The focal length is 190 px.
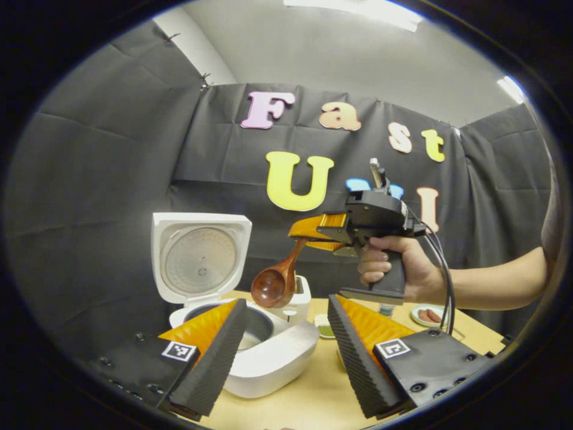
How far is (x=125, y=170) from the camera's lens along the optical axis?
1.938 feet

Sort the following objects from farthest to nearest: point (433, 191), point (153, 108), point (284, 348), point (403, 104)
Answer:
point (403, 104) → point (433, 191) → point (153, 108) → point (284, 348)

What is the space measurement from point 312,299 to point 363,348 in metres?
0.910

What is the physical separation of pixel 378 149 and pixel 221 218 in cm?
103.0

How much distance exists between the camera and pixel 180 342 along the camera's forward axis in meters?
0.068

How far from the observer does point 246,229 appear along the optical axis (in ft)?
1.625

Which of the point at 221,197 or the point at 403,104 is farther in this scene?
the point at 403,104

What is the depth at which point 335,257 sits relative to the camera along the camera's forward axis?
38.85 inches

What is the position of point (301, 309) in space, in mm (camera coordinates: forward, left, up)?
(543, -50, -342)

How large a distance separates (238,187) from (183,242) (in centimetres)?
64.3

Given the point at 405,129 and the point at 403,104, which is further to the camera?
the point at 403,104

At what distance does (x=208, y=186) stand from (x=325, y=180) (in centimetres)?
63.4

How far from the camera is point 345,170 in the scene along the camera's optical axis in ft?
3.298

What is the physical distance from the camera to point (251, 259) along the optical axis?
96.5 centimetres

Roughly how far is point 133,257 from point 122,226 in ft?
0.571

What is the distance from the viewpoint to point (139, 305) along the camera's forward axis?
2.078ft

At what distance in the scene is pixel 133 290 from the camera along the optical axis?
623 mm

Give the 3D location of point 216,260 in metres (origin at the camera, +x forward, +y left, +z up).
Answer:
(0.462, 0.182, -0.135)

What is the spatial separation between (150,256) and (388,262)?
3.292 ft

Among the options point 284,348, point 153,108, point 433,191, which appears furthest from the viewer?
point 433,191

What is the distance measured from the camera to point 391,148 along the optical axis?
3.294 ft

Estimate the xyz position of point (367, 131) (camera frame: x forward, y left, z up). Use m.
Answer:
(1.014, -0.508, 0.600)

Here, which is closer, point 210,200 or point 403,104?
point 210,200
